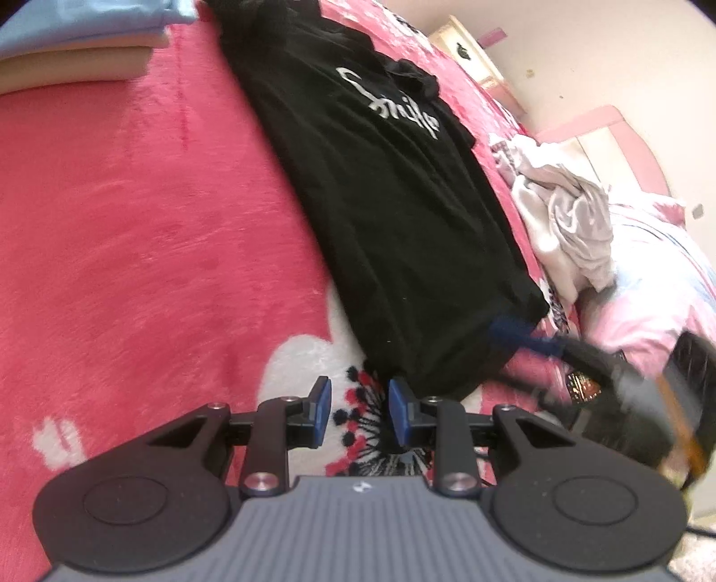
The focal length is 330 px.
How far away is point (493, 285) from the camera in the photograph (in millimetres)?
391

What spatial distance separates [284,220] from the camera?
0.223 meters

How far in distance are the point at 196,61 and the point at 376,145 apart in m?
0.194

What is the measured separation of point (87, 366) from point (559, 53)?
7.137ft

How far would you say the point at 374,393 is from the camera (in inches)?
9.30

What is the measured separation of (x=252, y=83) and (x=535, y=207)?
2.063ft

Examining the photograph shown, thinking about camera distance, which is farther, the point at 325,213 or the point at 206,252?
the point at 325,213

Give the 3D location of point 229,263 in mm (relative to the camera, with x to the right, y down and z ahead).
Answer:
(-78, -24, 187)

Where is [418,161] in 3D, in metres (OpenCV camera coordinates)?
(0.066, -0.164, 0.357)

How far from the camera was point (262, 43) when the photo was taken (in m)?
0.240

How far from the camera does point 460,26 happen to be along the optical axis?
3.972ft

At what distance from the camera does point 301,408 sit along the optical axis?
0.102 m

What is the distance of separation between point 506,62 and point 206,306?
2106 mm

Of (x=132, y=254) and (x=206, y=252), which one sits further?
(x=206, y=252)

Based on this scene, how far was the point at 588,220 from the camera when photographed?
59.3 cm

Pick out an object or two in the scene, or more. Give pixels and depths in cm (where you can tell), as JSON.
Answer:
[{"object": "black T-shirt", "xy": [394, 211], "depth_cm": 29.9}, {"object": "small colourful card", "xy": [582, 385]}, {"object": "pink blanket", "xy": [134, 233], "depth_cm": 14.6}, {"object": "crumpled white garment", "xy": [568, 224], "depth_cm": 60.1}, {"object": "pink striped pillow", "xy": [649, 291]}]

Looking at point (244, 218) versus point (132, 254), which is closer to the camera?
point (132, 254)

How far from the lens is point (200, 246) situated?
0.175 meters
